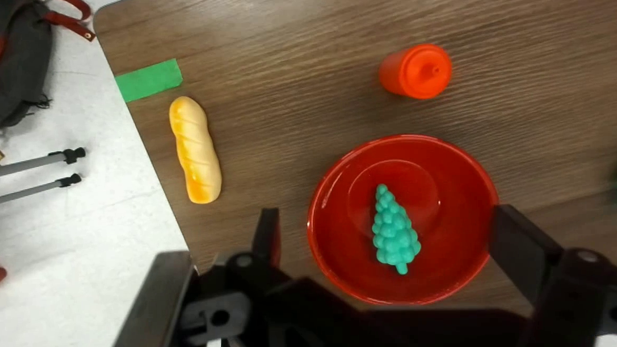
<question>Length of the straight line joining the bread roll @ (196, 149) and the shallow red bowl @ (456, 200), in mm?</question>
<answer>I'd say 245 mm.</answer>
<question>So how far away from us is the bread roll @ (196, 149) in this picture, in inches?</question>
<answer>The bread roll @ (196, 149) sits about 13.9 in away.</answer>
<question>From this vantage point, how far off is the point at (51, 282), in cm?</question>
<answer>The depth is 132.3 cm.</answer>
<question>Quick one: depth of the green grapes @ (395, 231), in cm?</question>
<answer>The depth is 35.9 cm.</answer>
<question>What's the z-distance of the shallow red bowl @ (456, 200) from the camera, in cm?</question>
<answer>It's roughly 36.1 cm from the lens.</answer>
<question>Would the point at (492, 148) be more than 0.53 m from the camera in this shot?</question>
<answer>no</answer>
